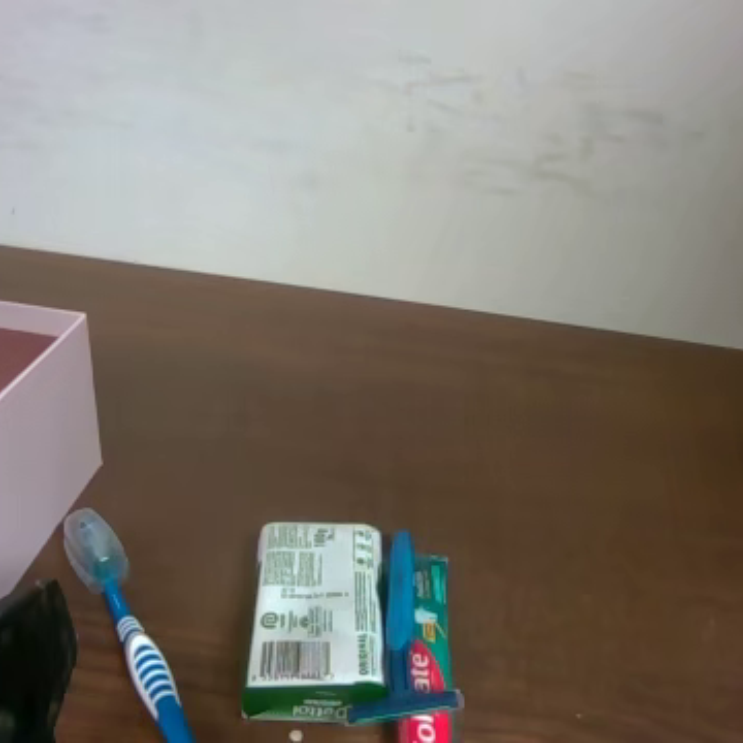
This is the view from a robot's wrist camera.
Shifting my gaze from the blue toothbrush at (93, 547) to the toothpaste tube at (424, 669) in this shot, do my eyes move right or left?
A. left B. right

B

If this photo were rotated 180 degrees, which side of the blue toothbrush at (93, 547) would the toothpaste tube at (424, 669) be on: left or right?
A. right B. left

B

